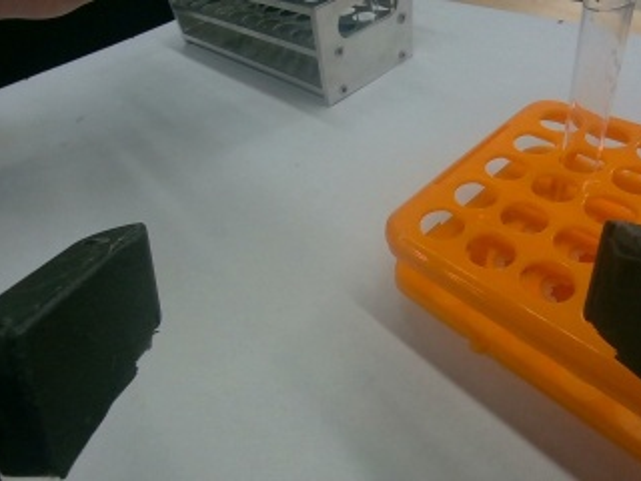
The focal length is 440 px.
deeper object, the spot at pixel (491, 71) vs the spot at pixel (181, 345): The spot at pixel (491, 71)
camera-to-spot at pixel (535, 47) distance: 35.5 centimetres
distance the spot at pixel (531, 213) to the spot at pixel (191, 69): 37.9 centimetres
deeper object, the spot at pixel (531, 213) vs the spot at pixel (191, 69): The spot at pixel (191, 69)
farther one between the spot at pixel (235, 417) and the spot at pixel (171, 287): The spot at pixel (171, 287)
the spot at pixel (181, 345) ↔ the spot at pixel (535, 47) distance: 35.6 centimetres
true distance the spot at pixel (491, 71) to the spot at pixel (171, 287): 28.8 centimetres
